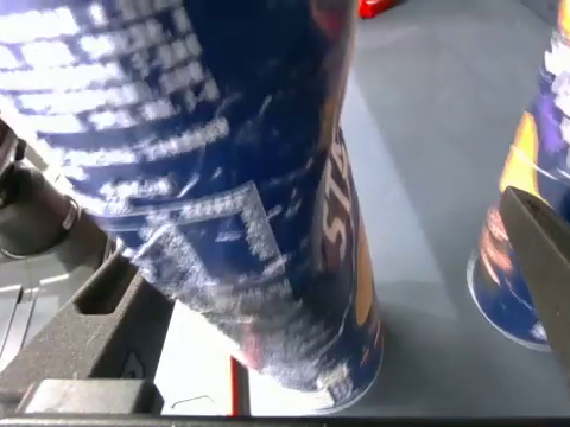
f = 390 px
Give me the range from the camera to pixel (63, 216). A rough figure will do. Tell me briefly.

The z-distance from the camera to pixel (63, 216) is 45 cm.

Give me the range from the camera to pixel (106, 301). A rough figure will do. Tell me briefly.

The z-distance from the camera to pixel (106, 301) is 9 cm.

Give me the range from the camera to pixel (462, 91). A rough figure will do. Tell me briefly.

The z-distance from the camera to pixel (462, 91) is 29 cm.

